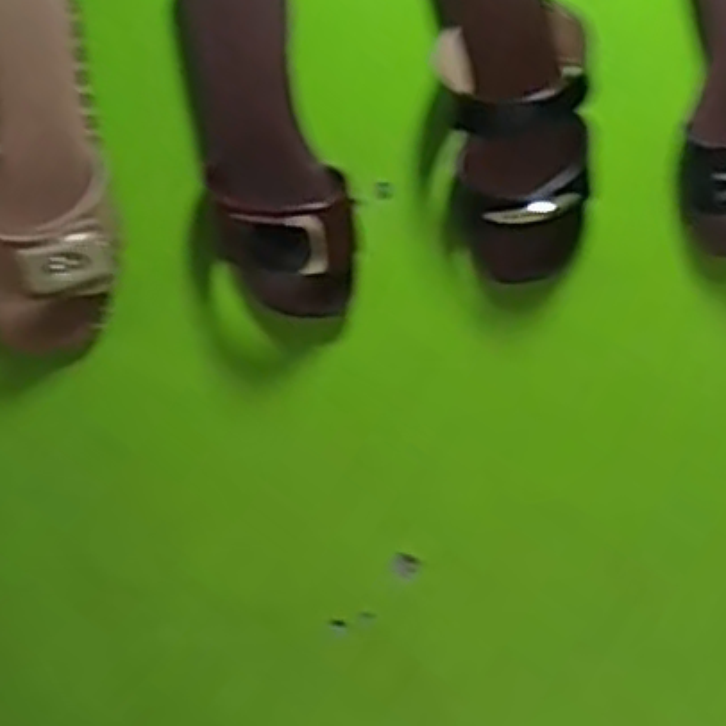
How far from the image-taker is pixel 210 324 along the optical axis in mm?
728

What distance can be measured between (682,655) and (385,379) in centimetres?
38.0

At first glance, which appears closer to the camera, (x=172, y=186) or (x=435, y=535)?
(x=172, y=186)

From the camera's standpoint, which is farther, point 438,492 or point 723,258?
point 438,492

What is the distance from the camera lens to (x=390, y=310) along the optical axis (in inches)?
28.63

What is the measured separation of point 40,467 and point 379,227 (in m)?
0.326

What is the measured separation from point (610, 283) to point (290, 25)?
10.76 inches

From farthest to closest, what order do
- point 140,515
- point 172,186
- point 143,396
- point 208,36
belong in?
point 140,515
point 143,396
point 172,186
point 208,36

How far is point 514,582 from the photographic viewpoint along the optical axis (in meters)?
0.866

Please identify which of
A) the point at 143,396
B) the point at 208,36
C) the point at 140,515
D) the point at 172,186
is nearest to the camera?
the point at 208,36

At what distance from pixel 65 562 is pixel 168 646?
0.116 meters

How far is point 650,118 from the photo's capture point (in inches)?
25.31

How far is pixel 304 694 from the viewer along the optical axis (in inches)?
34.97

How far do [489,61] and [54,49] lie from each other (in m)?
0.259

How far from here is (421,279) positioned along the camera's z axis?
722 mm

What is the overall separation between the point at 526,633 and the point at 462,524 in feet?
0.413

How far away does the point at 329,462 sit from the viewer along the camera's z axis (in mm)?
795

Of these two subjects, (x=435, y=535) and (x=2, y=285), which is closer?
(x=2, y=285)

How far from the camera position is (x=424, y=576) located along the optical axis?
2.787 ft

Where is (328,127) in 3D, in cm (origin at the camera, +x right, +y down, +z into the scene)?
(-2.0, -14.2, 64.9)

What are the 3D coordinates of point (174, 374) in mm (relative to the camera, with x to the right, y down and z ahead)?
(-131, 9, 761)

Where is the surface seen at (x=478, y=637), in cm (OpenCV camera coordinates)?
(9.7, 23.0, 87.8)

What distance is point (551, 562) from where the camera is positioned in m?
0.861
